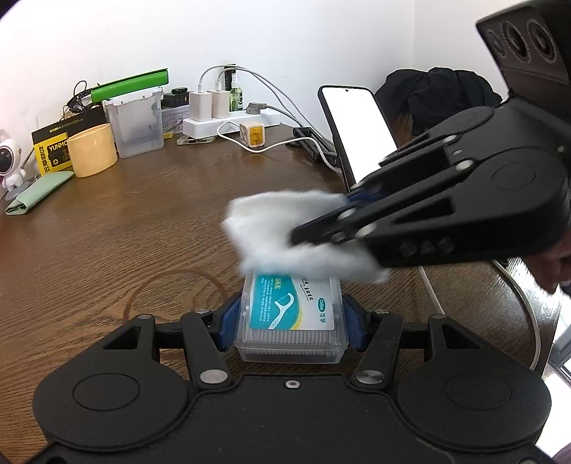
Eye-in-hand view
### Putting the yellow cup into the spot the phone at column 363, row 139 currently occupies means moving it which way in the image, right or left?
right

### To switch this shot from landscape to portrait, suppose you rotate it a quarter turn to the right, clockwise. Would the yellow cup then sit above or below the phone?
above

